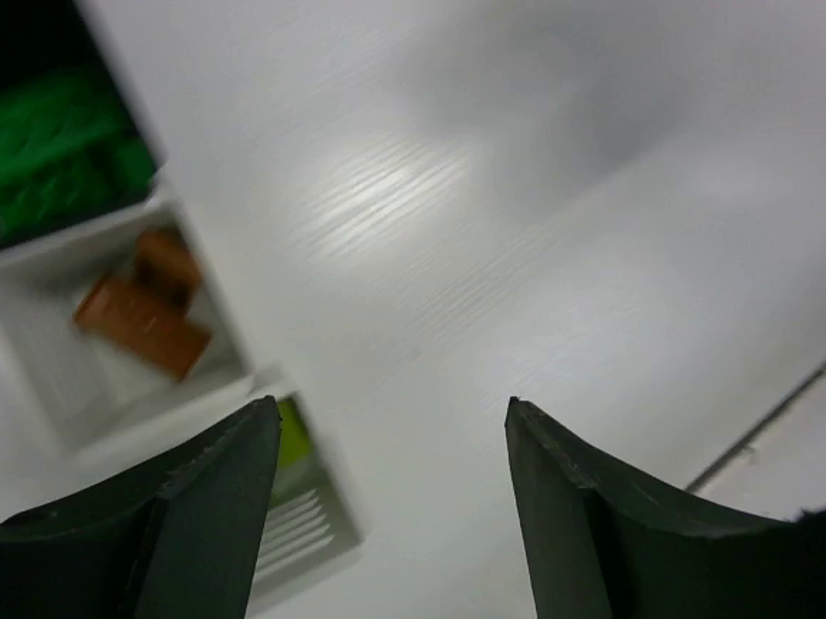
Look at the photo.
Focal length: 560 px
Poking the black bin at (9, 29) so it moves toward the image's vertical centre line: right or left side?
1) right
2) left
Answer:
2
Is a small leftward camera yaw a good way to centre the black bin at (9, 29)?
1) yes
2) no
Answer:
1
